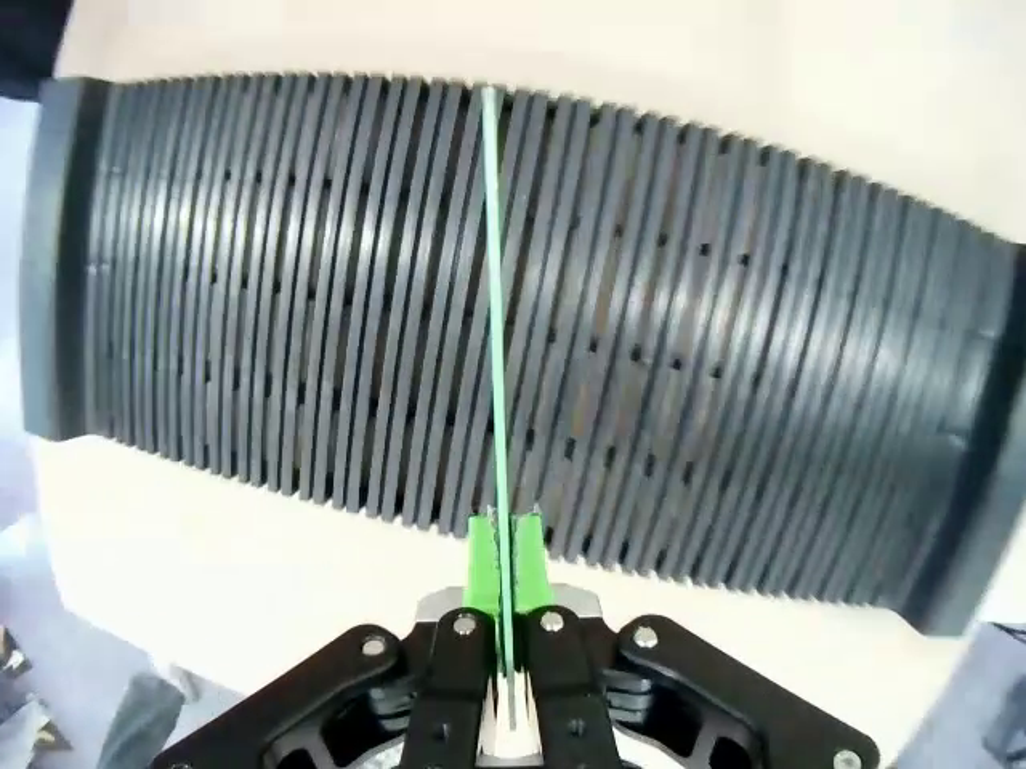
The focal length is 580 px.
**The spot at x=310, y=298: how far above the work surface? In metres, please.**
0.016 metres.

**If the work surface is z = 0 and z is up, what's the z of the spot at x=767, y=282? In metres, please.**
0.020 metres.

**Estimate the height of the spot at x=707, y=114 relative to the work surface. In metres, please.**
0.000 metres.

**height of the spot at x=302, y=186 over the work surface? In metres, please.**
0.019 metres.

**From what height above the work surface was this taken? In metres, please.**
0.231 metres.

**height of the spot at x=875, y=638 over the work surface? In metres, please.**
0.000 metres.

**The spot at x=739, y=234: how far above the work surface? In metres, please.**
0.021 metres.

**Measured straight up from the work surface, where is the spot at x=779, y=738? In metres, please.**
0.170 metres.

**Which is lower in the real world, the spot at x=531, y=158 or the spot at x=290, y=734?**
The spot at x=531, y=158.

